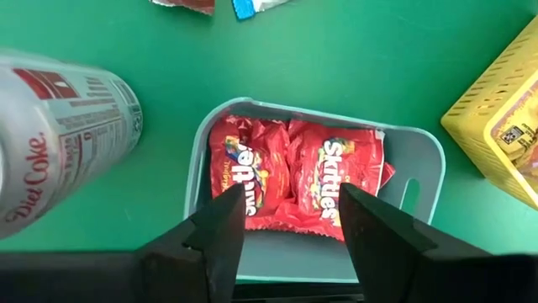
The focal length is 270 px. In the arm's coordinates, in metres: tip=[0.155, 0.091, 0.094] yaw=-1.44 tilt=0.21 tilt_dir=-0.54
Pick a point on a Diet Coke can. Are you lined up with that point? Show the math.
Diet Coke can: pixel (58, 134)
Going straight down, the gripper lands at: (270, 159)
Gap right in the image: about -0.079 m
Gap up in the image: about 0.028 m
Image right, in the arm's axes = (cos(yaw), sin(yaw)) = (cos(-1.44), sin(-1.44)) = (0.130, -0.991)
Image up, in the arm's axes = (-sin(yaw), cos(yaw)) = (0.991, 0.130)
Move = gap right * image right + gap up * image up = -0.079 * (0.130, -0.991) + 0.028 * (0.991, 0.130) = (0.017, 0.082) m
New position = tip + move = (0.155, 0.091) + (0.017, 0.082) = (0.172, 0.173) m
Distance to move = sqrt(0.017^2 + 0.082^2) = 0.084 m
Lined up (within 0.02 m)? 0.084 >= 0.02, so no
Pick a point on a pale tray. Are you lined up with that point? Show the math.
Pale tray: pixel (420, 168)
Going straight down, the gripper lands at: (270, 159)
Gap right in the image: about 0.102 m
Gap up in the image: about -0.008 m
Image right, in the arm's axes = (cos(yaw), sin(yaw)) = (cos(-1.44), sin(-1.44)) = (0.130, -0.991)
Image up, in the arm's axes = (-sin(yaw), cos(yaw)) = (0.991, 0.130)
Move = gap right * image right + gap up * image up = 0.102 * (0.130, -0.991) + (-0.008) * (0.991, 0.130) = (0.005, -0.102) m
New position = tip + move = (0.155, 0.091) + (0.005, -0.102) = (0.160, -0.011) m
Distance to move = sqrt(0.005^2 + (-0.102)^2) = 0.102 m
Lined up (within 0.02 m)? 0.102 >= 0.02, so no
